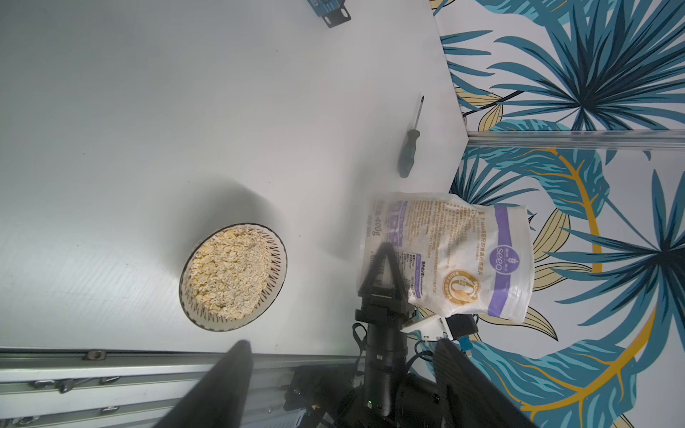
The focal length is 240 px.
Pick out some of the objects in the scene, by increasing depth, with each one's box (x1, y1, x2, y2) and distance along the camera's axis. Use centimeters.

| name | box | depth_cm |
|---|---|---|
| rolled oats | [189, 226, 270, 320] | 26.5 |
| screwdriver | [397, 96, 424, 178] | 52.2 |

